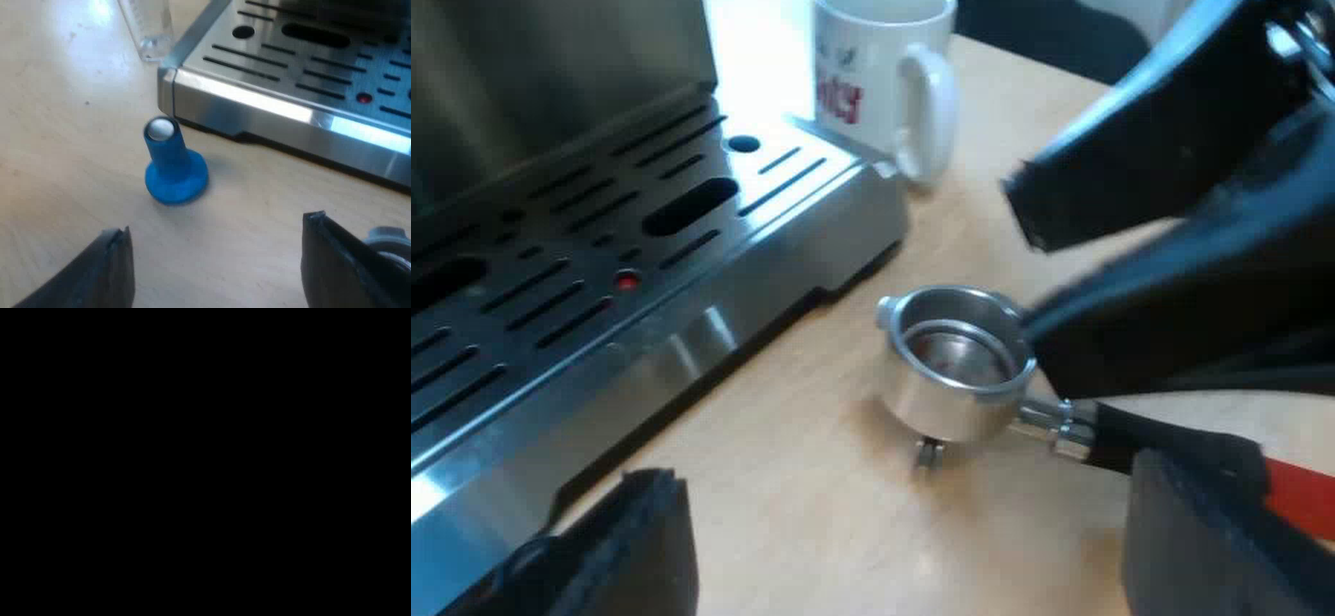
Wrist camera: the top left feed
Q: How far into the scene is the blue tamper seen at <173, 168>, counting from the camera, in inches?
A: Maybe 11.2in.
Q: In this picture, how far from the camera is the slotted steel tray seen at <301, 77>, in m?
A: 0.296m or so.
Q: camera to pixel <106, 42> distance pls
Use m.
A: About 0.432m.
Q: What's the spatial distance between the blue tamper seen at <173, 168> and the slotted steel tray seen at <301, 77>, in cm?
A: 11.8cm
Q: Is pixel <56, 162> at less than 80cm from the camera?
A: yes
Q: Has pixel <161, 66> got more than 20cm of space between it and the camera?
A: yes
